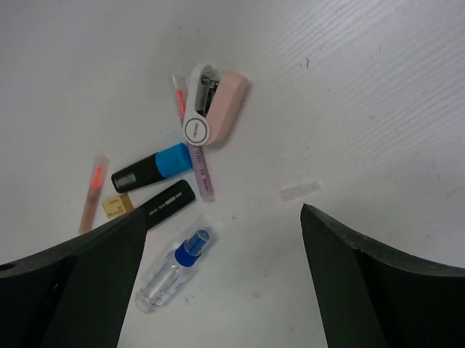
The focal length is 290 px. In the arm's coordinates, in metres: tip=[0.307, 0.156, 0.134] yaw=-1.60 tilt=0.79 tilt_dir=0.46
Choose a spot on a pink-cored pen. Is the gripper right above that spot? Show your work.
Pink-cored pen: at (196, 151)
Going straight down, the gripper lands at: (282, 175)
Gap right in the image: about -0.078 m
Gap up in the image: about 0.019 m
Image right, in the arm's axes = (cos(yaw), sin(yaw)) = (cos(-1.60), sin(-1.60)) = (-0.029, -1.000)
Image up, in the arm's axes = (-sin(yaw), cos(yaw)) = (1.000, -0.029)
Move = gap right * image right + gap up * image up = -0.078 * (-0.029, -1.000) + 0.019 * (1.000, -0.029) = (0.021, 0.077) m
Target = tip + move = (0.307, 0.156) + (0.021, 0.077) = (0.328, 0.233) m
Length of the move = sqrt(0.021^2 + 0.077^2) = 0.080 m
Lined up (within 0.02 m)? 0.080 >= 0.02, so no
